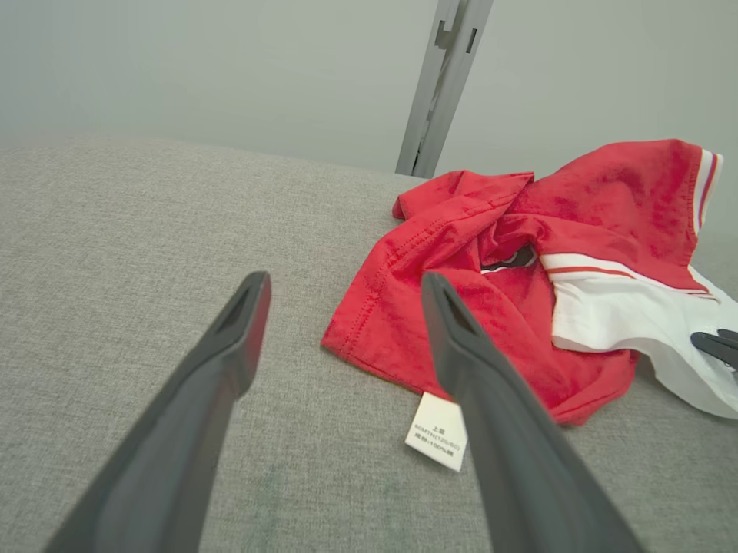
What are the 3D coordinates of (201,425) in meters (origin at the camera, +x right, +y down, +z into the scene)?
(-0.030, 0.027, 0.064)

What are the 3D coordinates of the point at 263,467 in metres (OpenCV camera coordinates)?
(-0.044, 0.080, 0.154)

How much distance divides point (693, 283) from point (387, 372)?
277mm

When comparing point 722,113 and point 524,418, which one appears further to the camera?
point 722,113

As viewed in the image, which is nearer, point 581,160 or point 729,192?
point 581,160

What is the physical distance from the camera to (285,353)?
194 millimetres

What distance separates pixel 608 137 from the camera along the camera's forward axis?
0.701 metres

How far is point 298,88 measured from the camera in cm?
60.7

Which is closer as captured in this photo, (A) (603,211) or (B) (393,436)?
(B) (393,436)

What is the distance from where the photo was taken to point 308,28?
0.553 m

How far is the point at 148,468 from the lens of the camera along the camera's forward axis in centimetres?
5.6

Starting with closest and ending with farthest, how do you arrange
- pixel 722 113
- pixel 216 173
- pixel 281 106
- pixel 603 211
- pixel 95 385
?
pixel 95 385
pixel 603 211
pixel 216 173
pixel 281 106
pixel 722 113

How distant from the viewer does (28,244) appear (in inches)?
8.37

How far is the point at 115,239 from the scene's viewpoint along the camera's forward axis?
23.1cm

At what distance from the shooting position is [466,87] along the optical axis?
631mm

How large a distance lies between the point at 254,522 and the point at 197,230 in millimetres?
188

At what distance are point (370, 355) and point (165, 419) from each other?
0.455 ft

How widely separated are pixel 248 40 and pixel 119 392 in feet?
1.924

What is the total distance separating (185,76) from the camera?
0.579m

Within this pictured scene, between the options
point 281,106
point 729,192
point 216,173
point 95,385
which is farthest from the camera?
point 729,192

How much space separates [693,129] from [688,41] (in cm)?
16.3

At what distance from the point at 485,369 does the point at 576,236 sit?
227 mm

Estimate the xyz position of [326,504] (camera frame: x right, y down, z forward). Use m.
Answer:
(-0.017, 0.092, 0.150)
